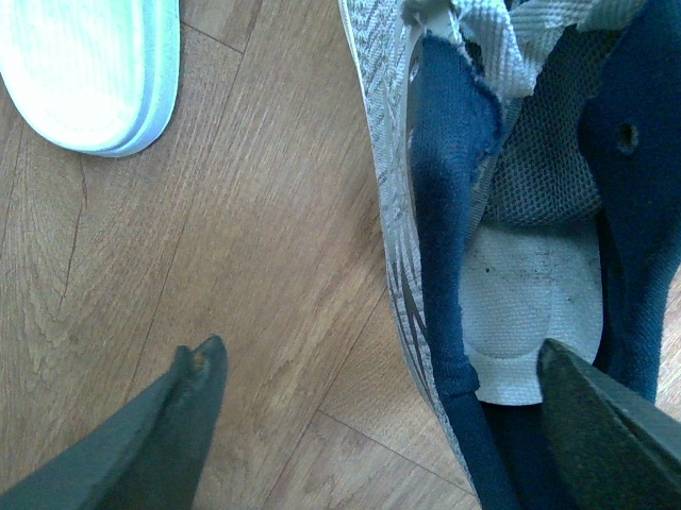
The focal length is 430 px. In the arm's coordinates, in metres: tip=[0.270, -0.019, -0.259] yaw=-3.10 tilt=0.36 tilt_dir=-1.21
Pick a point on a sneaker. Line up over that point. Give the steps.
Sneaker: at (557, 265)
Going straight down, the gripper lands at: (381, 267)
Gap right in the image: about 0.055 m
Gap up in the image: about 0.015 m
Image right, in the arm's axes = (cos(yaw), sin(yaw)) = (cos(-3.10), sin(-3.10)) = (-0.999, -0.042)
Image up, in the arm's axes = (-sin(yaw), cos(yaw)) = (0.042, -0.999)
Move = gap right * image right + gap up * image up = 0.055 * (-0.999, -0.042) + 0.015 * (0.042, -0.999) = (-0.054, -0.017) m
Target = tip + move = (0.270, -0.019) + (-0.054, -0.017) = (0.216, -0.036) m
Distance to move = sqrt((-0.054)^2 + (-0.017)^2) = 0.057 m
Lined up before moving (within 0.02 m)? 0.057 >= 0.02, so no
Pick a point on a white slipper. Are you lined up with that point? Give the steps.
White slipper: at (90, 66)
Going straight down, the gripper lands at: (381, 267)
Gap right in the image: about -0.131 m
Gap up in the image: about 0.085 m
Image right, in the arm's axes = (cos(yaw), sin(yaw)) = (cos(-3.10), sin(-3.10)) = (-0.999, -0.042)
Image up, in the arm's axes = (-sin(yaw), cos(yaw)) = (0.042, -0.999)
Move = gap right * image right + gap up * image up = -0.131 * (-0.999, -0.042) + 0.085 * (0.042, -0.999) = (0.134, -0.079) m
Target = tip + move = (0.270, -0.019) + (0.134, -0.079) = (0.404, -0.098) m
Distance to move = sqrt(0.134^2 + (-0.079)^2) = 0.156 m
Lined up (within 0.02 m)? 0.156 >= 0.02, so no
